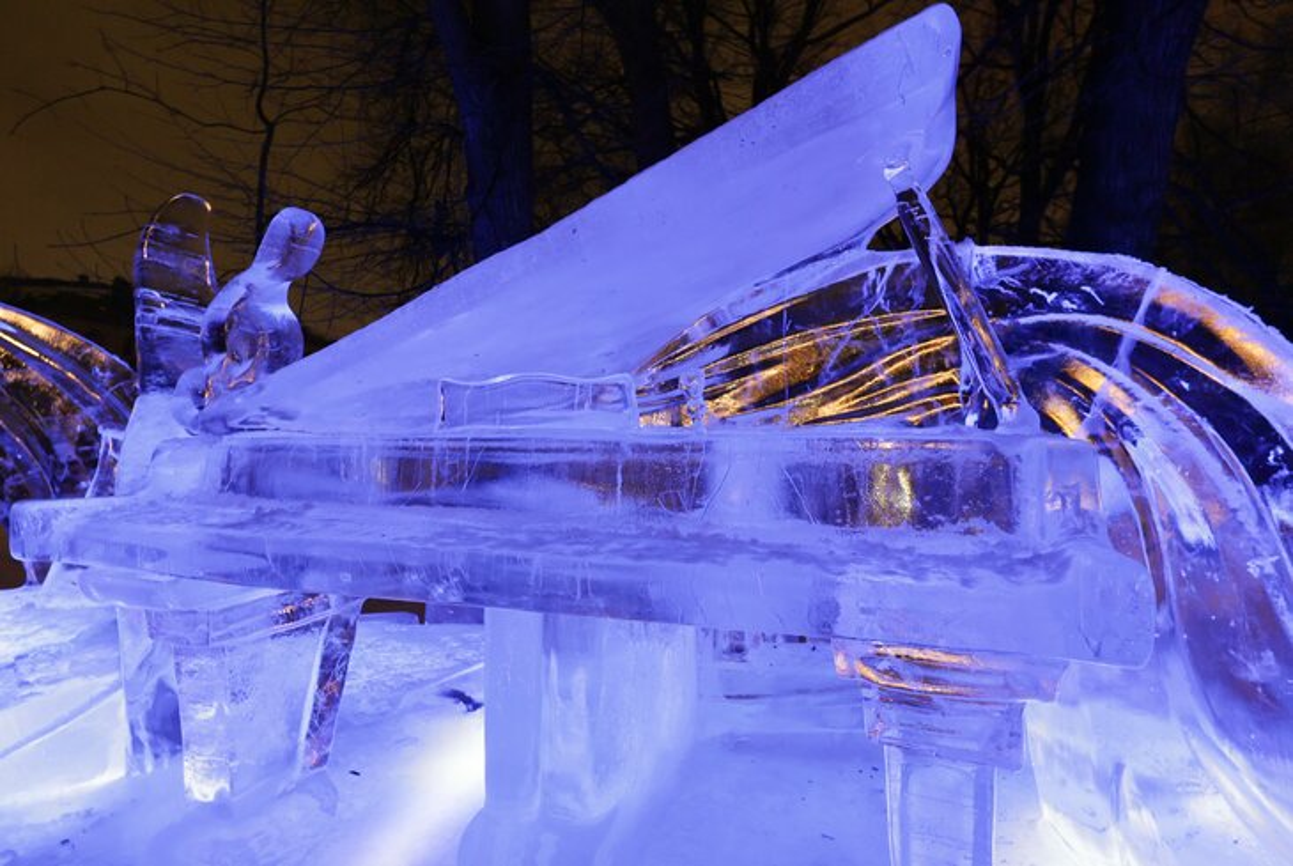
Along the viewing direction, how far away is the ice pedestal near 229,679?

That's 58.4 inches.

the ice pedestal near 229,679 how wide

Around 15.7 inches across.

